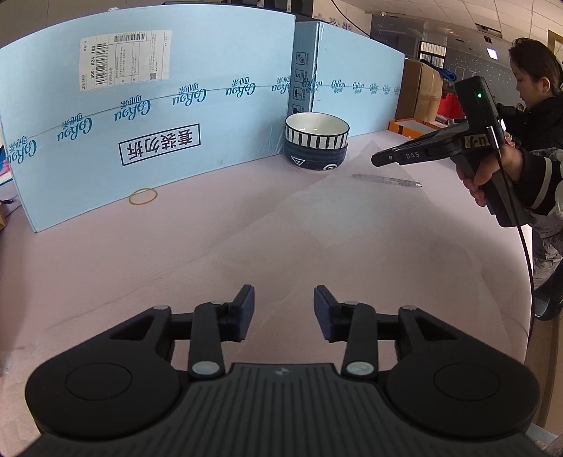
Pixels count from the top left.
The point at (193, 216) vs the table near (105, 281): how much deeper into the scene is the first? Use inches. 4.0
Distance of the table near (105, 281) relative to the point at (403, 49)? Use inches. 283.6
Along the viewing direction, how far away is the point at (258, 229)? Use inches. 12.1
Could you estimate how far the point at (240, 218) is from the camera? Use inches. 12.8
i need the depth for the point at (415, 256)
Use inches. 11.2
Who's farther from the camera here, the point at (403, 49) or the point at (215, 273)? point at (403, 49)
